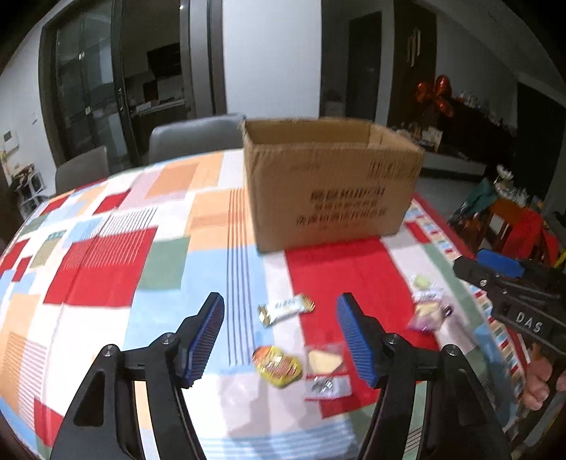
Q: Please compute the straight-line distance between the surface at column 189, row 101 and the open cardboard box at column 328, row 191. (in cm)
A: Best guess: 158 centimetres.
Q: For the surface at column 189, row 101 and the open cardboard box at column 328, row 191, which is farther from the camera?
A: The surface at column 189, row 101 is the more distant one.
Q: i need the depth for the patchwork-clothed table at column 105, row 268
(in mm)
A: It's roughly 276 millimetres from the lens.
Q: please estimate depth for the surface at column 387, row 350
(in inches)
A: It's 3 inches away.
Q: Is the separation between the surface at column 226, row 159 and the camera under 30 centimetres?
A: No
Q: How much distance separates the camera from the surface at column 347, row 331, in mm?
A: I'd estimate 98 millimetres.
